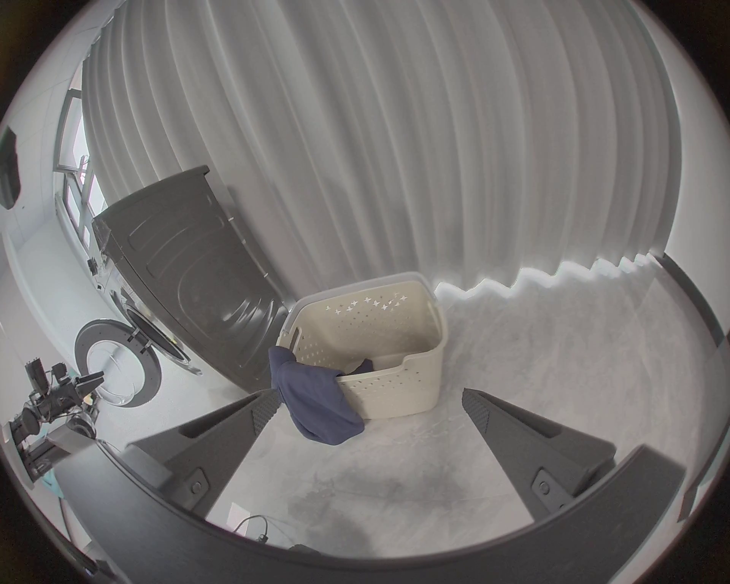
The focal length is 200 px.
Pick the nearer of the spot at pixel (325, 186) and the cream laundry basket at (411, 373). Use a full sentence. Out of the spot at pixel (325, 186) and the cream laundry basket at (411, 373), closest to the camera is the cream laundry basket at (411, 373).
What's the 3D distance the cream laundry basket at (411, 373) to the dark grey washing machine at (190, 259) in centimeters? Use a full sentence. The actual distance between the cream laundry basket at (411, 373) and the dark grey washing machine at (190, 259) is close to 63.6 cm.
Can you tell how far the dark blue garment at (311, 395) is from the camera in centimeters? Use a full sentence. Seen from the camera, the dark blue garment at (311, 395) lies at a depth of 34.7 cm.
